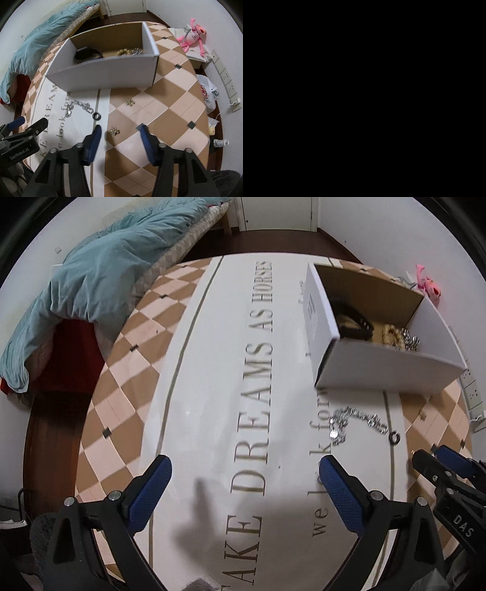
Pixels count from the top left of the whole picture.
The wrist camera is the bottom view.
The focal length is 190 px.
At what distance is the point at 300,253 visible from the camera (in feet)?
3.676

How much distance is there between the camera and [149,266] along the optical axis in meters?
0.336

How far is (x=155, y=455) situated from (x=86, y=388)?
56.9 cm

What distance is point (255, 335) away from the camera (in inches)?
7.94

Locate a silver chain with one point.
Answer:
(341, 416)

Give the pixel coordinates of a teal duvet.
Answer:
(100, 267)

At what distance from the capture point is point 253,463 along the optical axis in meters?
0.149

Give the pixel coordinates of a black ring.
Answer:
(394, 438)

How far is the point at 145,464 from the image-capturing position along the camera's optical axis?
0.157 meters

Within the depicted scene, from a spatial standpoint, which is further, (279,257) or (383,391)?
(279,257)

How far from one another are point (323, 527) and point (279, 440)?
88mm

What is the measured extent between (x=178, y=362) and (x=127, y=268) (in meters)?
0.289

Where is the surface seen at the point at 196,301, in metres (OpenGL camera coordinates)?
(-0.072, 0.153, -0.243)

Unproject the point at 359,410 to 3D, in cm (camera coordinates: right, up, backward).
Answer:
(11.0, -0.8, -15.5)

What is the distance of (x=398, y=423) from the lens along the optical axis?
14.3 centimetres

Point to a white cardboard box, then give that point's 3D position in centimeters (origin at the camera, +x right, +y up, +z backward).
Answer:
(380, 367), at (11.0, 2.9, -12.0)

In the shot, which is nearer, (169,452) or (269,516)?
(269,516)

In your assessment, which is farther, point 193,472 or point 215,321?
point 215,321

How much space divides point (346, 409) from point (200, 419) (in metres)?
0.137

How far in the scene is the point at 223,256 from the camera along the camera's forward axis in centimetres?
30.9

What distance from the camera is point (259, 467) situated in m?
0.147
